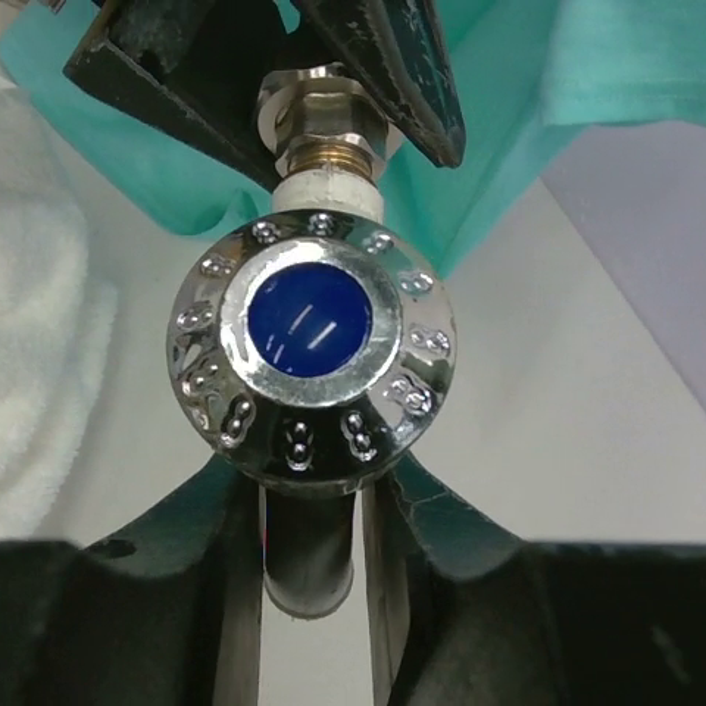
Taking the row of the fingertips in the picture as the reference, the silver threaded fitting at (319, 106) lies above it.
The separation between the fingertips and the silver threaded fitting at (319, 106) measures 73 mm.
